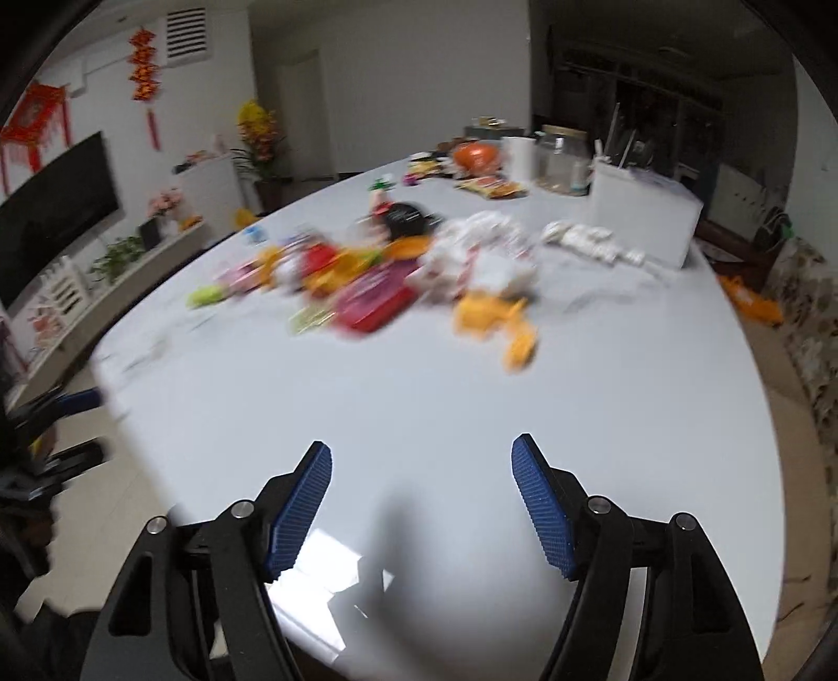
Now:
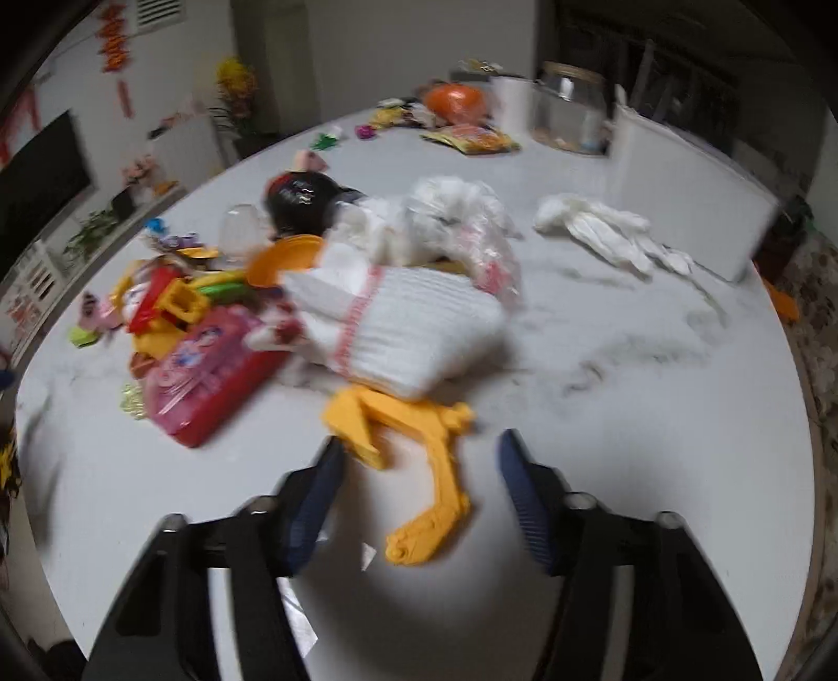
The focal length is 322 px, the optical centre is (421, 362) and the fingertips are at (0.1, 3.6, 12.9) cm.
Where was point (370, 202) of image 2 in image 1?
[452, 221]
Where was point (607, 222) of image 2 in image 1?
[585, 234]
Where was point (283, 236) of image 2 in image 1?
[399, 237]
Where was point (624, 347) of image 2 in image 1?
[598, 294]
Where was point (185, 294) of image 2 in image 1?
[349, 257]
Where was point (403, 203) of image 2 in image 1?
[473, 223]
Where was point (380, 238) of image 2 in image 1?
[467, 237]
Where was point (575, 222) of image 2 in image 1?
[565, 237]
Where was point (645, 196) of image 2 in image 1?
[610, 217]
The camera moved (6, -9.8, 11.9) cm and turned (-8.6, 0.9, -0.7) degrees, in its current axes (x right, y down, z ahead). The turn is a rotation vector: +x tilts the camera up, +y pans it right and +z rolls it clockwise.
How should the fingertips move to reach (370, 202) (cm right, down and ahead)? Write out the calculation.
Match in image 1: (452, 221)
Lens distortion: too large to triangulate
Depth ~ 16.3 cm
Right of the camera ~ -2.9 cm
Down from the camera ~ -9.0 cm
From the fingertips = (right, down, depth) - fingertips = (-2.9, -9.0, 16.3) - (0.1, 3.6, 12.9) = (-3.0, -12.6, 3.4) cm
Between the fingers? no
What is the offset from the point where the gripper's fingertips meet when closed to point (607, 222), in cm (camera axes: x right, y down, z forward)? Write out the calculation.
Match in image 1: (585, 234)
Lens distortion: too large to triangulate
Depth ~ 19.1 cm
Right of the camera ~ 13.7 cm
Down from the camera ~ -10.3 cm
From the fingertips = (right, down, depth) - fingertips = (13.7, -10.3, 19.1) - (0.1, 3.6, 12.9) = (13.6, -13.9, 6.2) cm
Between the fingers? no
